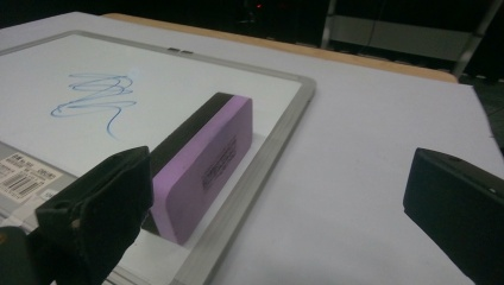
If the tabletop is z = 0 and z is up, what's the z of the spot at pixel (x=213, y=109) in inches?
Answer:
It's 2.1 inches up.
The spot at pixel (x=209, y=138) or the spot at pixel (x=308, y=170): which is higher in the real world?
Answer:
The spot at pixel (x=209, y=138) is higher.
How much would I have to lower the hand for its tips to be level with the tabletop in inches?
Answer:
The tips are 3.2 inches up.
